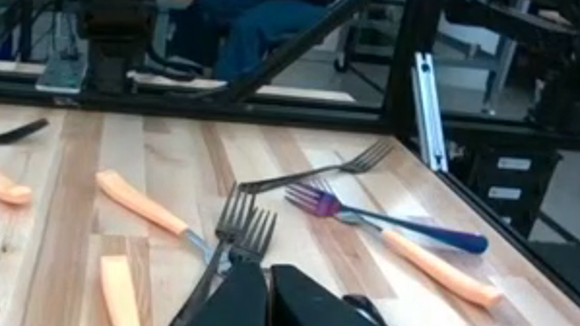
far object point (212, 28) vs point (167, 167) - Point (212, 28).
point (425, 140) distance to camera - 75.2 cm.
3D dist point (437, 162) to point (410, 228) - 19.4 cm.
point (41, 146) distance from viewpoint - 59.0 cm.
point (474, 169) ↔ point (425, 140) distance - 14.6 cm.
